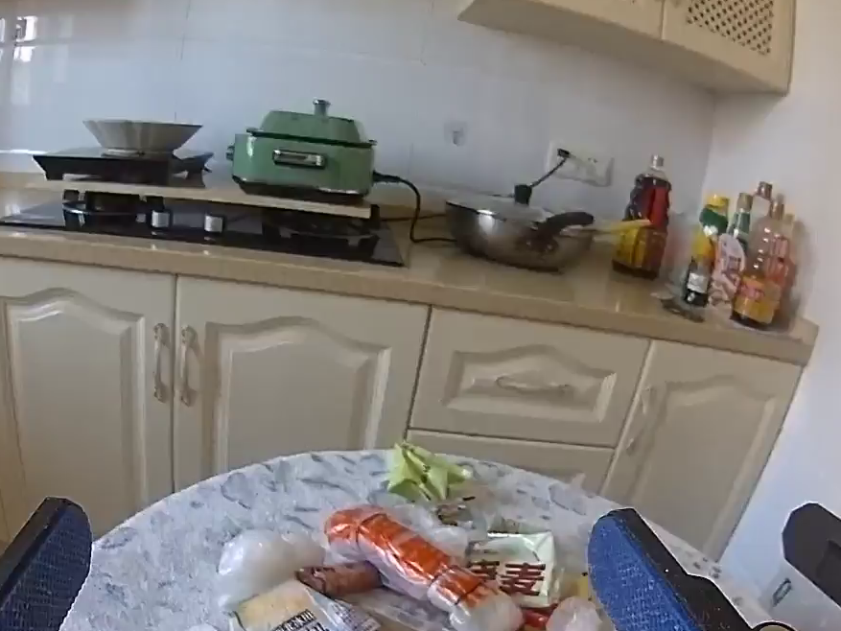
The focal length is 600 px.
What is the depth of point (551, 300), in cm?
93.4
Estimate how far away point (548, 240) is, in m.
1.04
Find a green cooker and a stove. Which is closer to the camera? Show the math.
Green cooker: at (315, 153), depth ≈ 93.3 cm
Stove: at (134, 215), depth ≈ 107.1 cm
Compare the depths: 93.3 < 107.1
Closer to the camera: green cooker
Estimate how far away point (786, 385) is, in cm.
96.5
